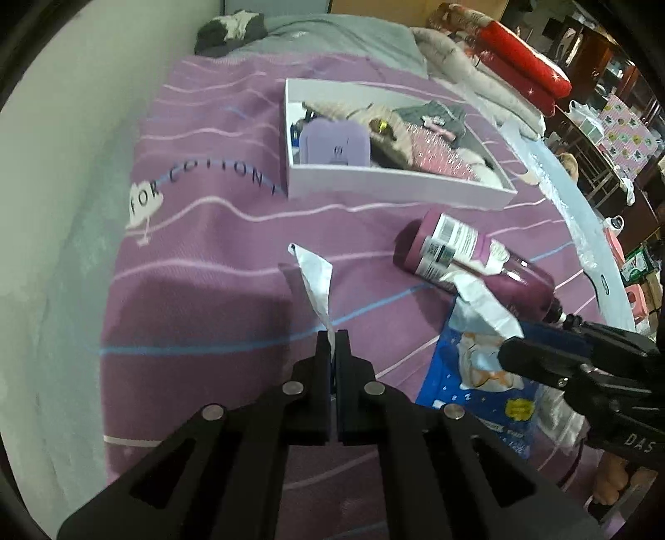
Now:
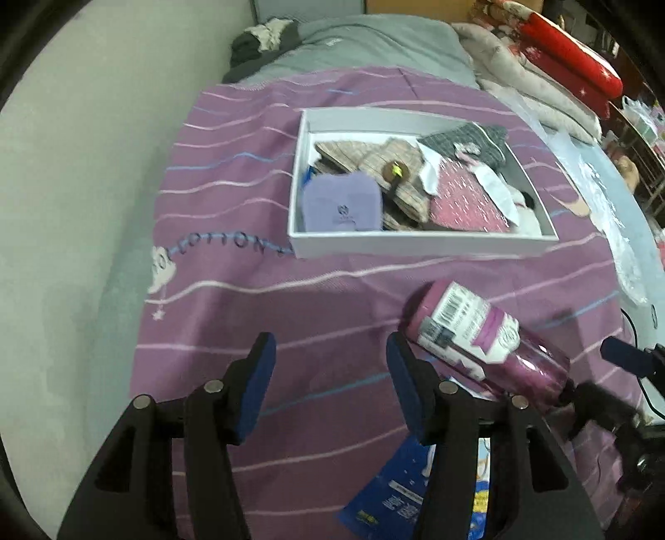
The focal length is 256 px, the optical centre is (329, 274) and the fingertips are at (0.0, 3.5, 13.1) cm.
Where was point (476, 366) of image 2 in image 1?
[476, 281]
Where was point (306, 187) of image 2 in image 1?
[299, 133]
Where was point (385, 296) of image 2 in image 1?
[379, 229]
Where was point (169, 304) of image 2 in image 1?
[158, 230]
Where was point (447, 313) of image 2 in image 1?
[445, 233]
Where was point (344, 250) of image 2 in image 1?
[336, 189]
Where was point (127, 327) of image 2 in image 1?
[94, 272]
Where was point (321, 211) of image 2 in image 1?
[318, 149]
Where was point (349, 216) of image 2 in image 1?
[343, 157]
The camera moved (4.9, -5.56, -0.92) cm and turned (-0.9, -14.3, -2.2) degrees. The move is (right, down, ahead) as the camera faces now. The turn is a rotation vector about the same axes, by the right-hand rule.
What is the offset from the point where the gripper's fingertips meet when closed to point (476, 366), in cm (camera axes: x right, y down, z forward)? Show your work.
In image 1: (476, 281)
Lens distortion: large, but it mostly cancels out here
With the camera's turn undone = (476, 281) rotated by (0.9, 14.3, 2.2) degrees = (577, 286)
Shift in x = 577 - 476 = 101 px
Pixels from centre = 577 - 329 = 248 px
Depth = (focal length * move right - pixels from centre * move ahead) / shift = (256 * 4.9 - 248 * (-0.92)) / 101 = (1254.4 - (-228.16)) / 101 = 1482.56 / 101 = 14.7 cm
Right of the camera ≈ 10.1 cm
Down from the camera ≈ 6.4 cm
Offset = (right, down, depth) - fingertips = (10.1, 6.4, 14.7) - (0.0, 3.5, 13.1) = (10.1, 2.9, 1.6) cm
Between the fingers? no
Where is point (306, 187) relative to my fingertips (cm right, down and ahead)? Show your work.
In image 1: (299, 133)
Lens distortion: large, but it mostly cancels out here
With the camera's turn undone = (299, 133) rotated by (0.9, 14.3, 2.2) degrees = (369, 127)
Shift in x = 369 - 306 = 63 px
Pixels from centre = 369 - 329 = 40 px
Depth = (focal length * move right - pixels from centre * move ahead) / shift = (256 * 4.9 - 40 * (-0.92)) / 63 = (1254.4 - (-36.8)) / 63 = 1291.2 / 63 = 20.5 cm
Right of the camera ≈ -2.0 cm
Down from the camera ≈ -7.3 cm
Offset = (right, down, depth) - fingertips = (-2.0, -7.3, 20.5) - (0.0, 3.5, 13.1) = (-2.0, -10.8, 7.4) cm
Between the fingers? no
